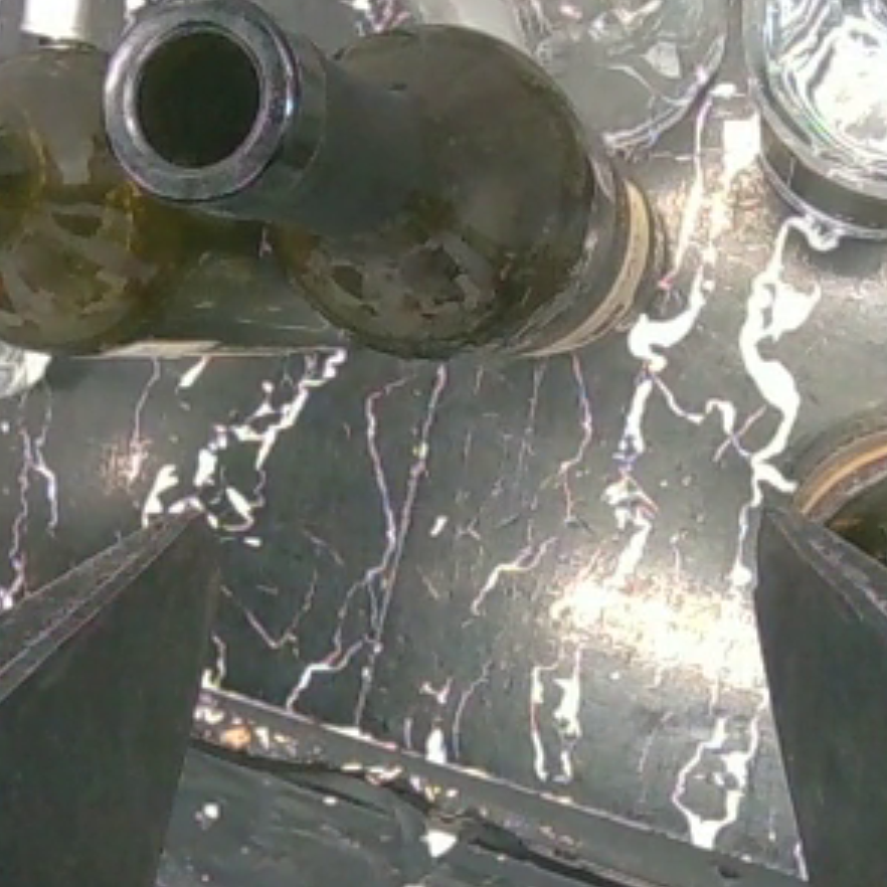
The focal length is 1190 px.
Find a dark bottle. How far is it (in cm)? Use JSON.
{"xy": [414, 164], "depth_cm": 20.7}
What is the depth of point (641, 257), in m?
0.356
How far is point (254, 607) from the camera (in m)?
0.475
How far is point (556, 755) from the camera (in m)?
0.449
